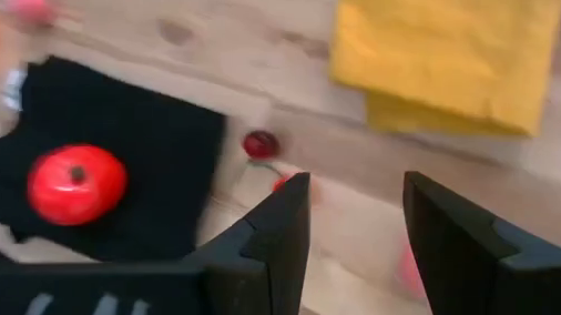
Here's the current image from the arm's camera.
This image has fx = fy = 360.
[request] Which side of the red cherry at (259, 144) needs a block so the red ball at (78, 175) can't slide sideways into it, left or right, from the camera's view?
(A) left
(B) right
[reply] A
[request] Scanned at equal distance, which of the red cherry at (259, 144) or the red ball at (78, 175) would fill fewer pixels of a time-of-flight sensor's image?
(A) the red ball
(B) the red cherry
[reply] B
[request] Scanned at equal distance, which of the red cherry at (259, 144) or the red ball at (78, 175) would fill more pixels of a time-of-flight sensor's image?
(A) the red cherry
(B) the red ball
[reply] B
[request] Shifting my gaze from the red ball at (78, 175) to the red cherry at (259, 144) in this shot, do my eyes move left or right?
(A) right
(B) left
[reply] A
